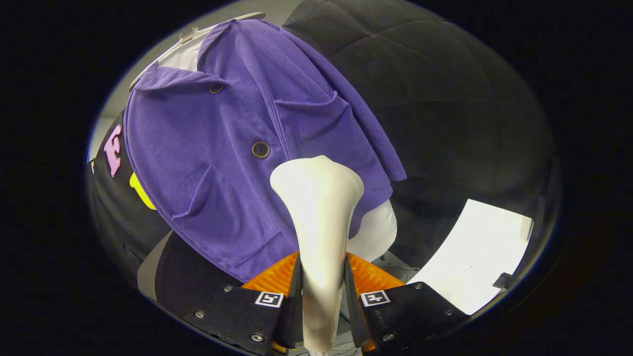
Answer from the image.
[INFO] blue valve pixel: Not in view.
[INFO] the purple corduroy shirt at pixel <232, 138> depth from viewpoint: 0.16 meters.
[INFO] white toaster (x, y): Not in view.
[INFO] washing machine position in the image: Can't see any washing machine.
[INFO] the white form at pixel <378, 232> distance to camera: 0.26 meters.
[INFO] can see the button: Yes.
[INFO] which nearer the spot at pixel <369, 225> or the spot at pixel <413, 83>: The spot at pixel <369, 225>.
